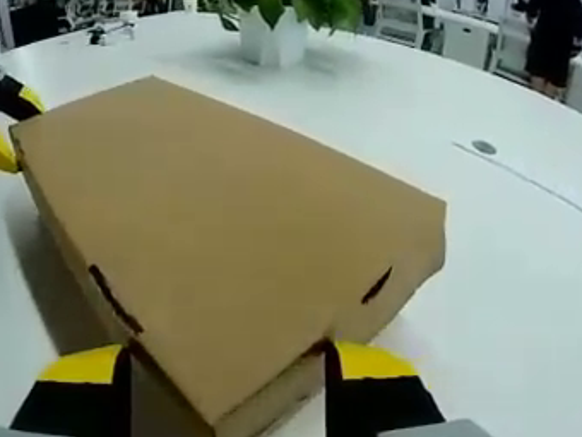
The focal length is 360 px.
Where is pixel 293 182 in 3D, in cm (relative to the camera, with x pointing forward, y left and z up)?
(17.7, -0.1, 1.8)

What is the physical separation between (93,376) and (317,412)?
0.446 feet

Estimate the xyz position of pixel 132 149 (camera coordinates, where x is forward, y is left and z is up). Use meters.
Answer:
(0.196, 0.093, 0.040)

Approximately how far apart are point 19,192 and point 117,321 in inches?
11.98

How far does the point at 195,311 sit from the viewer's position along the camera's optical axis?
11.4 cm

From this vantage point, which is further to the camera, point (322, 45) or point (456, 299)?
point (322, 45)

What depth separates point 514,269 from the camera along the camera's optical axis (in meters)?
0.273

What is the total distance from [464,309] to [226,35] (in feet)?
3.339

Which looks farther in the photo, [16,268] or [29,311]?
[16,268]

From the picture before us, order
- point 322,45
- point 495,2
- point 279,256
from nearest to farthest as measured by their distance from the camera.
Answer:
point 279,256 < point 322,45 < point 495,2

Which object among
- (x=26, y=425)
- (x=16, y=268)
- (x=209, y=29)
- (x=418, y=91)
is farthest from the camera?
(x=209, y=29)

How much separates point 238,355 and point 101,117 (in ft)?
0.701

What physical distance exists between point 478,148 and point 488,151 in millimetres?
16

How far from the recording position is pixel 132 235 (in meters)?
0.140

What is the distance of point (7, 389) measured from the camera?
0.151 meters

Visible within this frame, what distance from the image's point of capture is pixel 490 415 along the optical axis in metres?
0.174

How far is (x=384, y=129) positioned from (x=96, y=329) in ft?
1.370

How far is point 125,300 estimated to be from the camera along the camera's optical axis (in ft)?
0.373

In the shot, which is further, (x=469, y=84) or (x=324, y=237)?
(x=469, y=84)

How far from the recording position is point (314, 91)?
574 millimetres

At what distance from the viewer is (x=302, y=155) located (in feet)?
0.653

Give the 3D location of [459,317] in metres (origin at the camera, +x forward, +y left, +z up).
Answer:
(0.234, -0.124, -0.072)

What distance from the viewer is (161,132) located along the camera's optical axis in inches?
8.45
